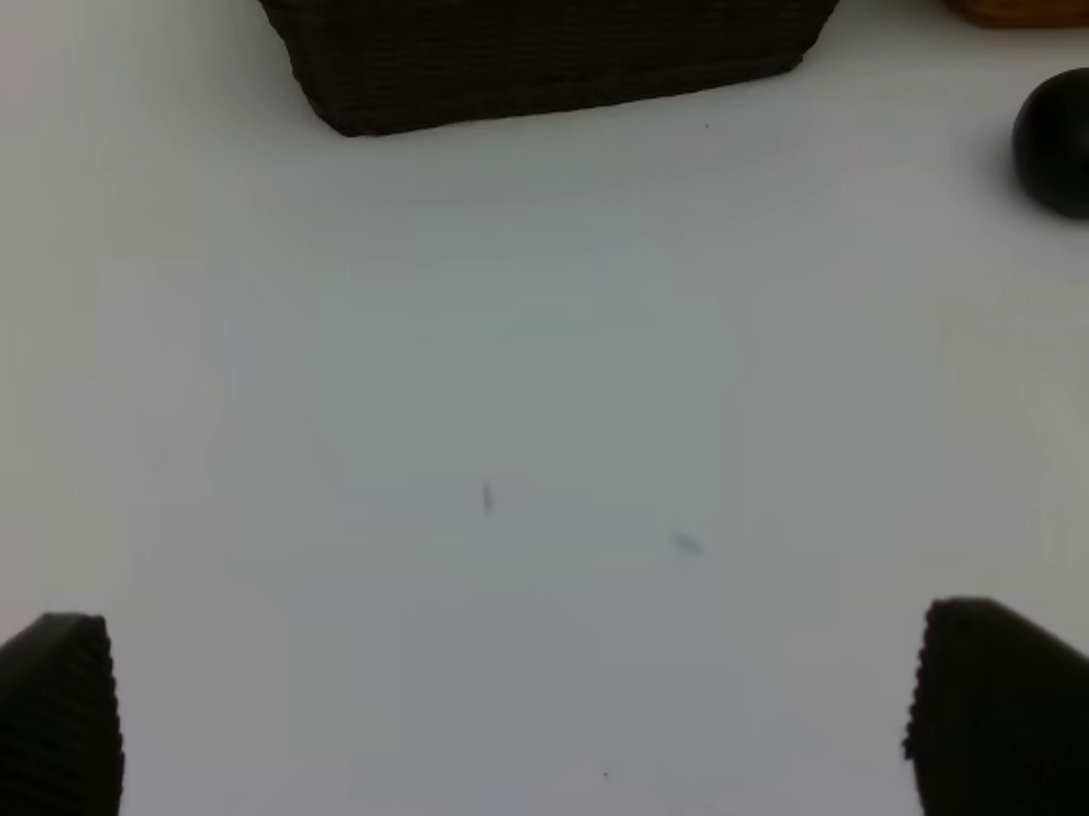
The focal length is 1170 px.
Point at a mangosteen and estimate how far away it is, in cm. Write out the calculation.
Location: (1055, 145)
Edge pixels: (1050, 78), (1050, 209)
Apparent span = 209 - 78 = 131 px
Physical span ≈ 5.6 cm
Distance from the camera = focal length · physical span / apparent span = 1170 · 5.6 / 131 = 50.0 cm
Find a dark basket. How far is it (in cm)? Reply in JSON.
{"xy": [567, 4], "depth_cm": 49.4}
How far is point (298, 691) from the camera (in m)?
0.383
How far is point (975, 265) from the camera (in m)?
0.507
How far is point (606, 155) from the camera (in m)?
0.541
